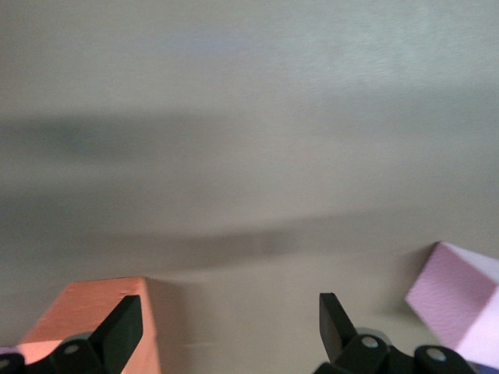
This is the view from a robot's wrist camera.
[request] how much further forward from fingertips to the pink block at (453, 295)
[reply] It's 4.8 centimetres.
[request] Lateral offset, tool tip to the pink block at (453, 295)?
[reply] My estimate is 15.7 centimetres to the right.
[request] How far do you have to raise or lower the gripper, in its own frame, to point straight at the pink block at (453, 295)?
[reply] You'd move 2.4 centimetres down.
